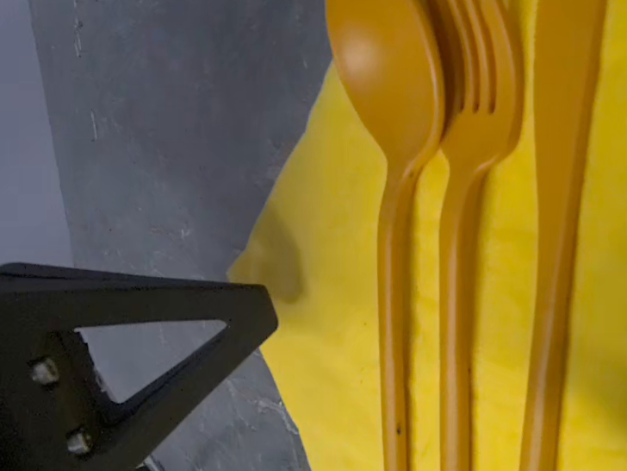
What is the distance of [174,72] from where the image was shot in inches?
11.82

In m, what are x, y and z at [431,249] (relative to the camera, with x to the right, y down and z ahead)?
(0.030, 0.003, 0.145)

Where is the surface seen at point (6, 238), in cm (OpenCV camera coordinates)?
(-27.2, 0.9, 64.1)

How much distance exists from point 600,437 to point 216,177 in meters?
0.20

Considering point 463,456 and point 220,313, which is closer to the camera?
point 463,456

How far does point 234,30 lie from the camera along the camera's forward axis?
23.6 cm

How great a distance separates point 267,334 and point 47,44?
42.1 centimetres

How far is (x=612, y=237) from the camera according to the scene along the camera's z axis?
0.320ft

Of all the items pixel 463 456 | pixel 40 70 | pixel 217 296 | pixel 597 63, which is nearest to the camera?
pixel 597 63

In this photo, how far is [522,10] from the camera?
11.0 cm

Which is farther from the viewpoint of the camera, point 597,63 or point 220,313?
point 220,313

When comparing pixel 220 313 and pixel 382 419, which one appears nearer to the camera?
pixel 382 419

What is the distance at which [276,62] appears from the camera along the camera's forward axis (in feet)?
0.69

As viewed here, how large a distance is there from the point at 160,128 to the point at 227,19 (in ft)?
0.34

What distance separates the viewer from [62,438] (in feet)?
0.59

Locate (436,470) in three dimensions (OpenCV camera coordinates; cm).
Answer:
(3.4, 6.2, 15.5)

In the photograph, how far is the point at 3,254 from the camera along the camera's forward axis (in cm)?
64.4

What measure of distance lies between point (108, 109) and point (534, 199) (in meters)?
0.35

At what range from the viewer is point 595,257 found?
10.1cm

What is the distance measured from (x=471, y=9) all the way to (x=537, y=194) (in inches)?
1.44

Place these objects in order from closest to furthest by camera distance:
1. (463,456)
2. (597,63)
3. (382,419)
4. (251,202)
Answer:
(597,63)
(463,456)
(382,419)
(251,202)

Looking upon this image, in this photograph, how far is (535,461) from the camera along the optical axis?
11.6cm
